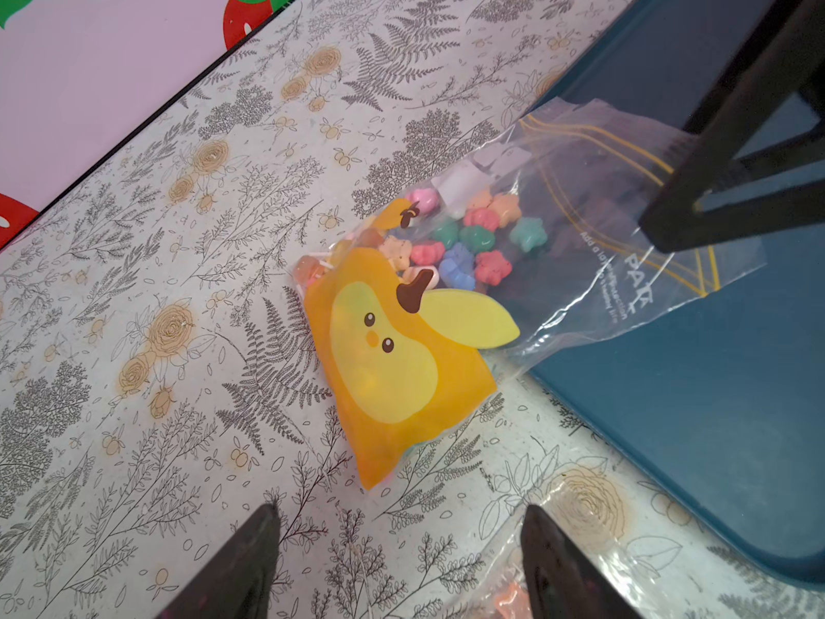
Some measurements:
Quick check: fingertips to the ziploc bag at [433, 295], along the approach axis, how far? 9.8 centimetres more.
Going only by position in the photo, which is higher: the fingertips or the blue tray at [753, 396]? In the photo, the blue tray at [753, 396] appears higher than the fingertips.
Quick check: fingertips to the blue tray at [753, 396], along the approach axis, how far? 7.8 centimetres more.
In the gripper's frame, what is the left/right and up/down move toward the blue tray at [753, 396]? The alignment correction needed for the blue tray at [753, 396] in the end effector's frame is 17.8 centimetres to the right and 2.3 centimetres down.
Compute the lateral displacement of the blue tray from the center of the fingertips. Close to 17.8 centimetres to the right.
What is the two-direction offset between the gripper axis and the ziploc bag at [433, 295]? It needs 1.5 centimetres to the right and 2.0 centimetres up.
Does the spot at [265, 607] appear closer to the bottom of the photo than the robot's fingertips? Yes.
